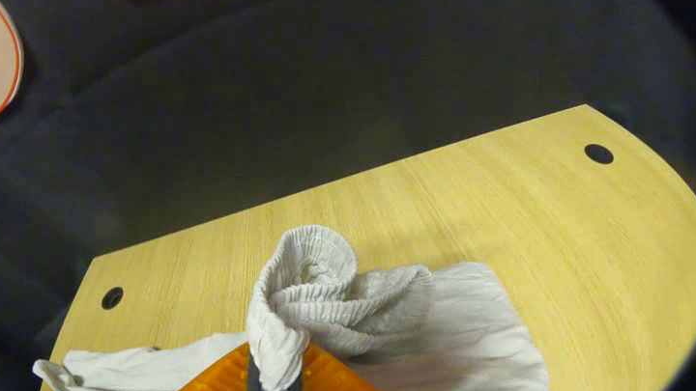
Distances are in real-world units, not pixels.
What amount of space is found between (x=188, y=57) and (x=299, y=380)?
14.19 inches

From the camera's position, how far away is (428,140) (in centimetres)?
44.2

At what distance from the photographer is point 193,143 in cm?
36.0

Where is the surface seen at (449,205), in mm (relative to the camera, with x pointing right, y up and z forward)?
(122, -12, 359)

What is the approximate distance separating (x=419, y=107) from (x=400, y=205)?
0.156 m

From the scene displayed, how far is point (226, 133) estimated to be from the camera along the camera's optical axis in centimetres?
36.5

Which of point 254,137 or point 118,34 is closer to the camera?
point 118,34

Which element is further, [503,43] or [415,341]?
[503,43]

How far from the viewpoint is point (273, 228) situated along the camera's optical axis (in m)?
0.383

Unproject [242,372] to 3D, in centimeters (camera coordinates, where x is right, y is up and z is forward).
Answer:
(-3.6, -7.7, 9.5)

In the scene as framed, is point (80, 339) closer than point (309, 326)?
No

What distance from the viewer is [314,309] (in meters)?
0.134

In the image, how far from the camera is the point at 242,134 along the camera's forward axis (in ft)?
1.219

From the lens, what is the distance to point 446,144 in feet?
1.490

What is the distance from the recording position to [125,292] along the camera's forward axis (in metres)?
0.328

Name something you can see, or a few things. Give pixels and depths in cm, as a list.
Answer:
- trousers (469, 355): 18.2 cm
- elastic waist (315, 288): 14.2 cm

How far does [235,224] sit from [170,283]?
130mm

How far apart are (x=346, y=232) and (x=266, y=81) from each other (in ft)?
0.728
